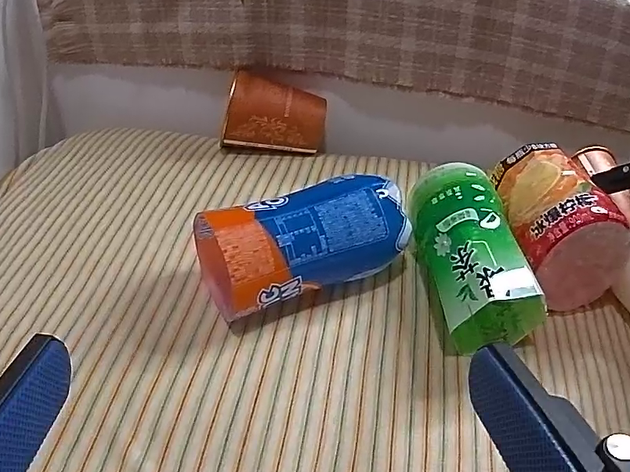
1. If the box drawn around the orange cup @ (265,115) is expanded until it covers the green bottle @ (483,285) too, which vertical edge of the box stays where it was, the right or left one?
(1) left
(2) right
1
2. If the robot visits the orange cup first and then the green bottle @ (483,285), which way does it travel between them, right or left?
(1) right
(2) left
1
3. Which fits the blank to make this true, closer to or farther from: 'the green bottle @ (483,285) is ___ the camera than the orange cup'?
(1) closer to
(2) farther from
1
